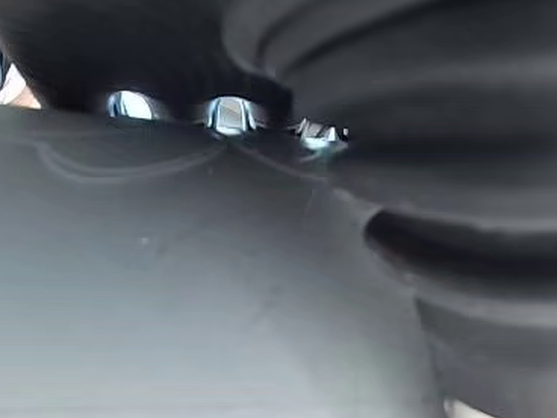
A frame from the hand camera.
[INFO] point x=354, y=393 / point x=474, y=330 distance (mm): 26
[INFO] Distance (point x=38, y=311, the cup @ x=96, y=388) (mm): 15
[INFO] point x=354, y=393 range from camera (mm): 75
